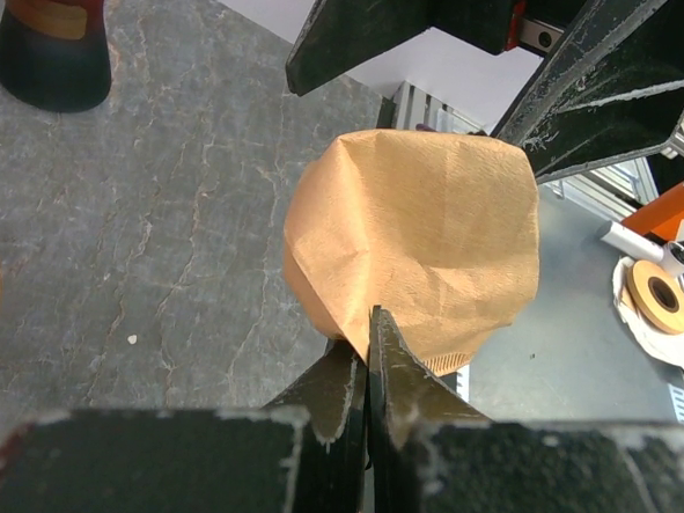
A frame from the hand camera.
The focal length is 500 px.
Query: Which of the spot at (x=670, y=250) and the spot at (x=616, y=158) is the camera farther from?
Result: The spot at (x=670, y=250) is more distant.
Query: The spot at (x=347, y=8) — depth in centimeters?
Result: 18.3 cm, roughly.
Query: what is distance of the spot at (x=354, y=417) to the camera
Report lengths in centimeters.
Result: Around 7.6 cm.
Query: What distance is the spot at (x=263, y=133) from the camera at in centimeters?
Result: 56.2 cm from the camera.
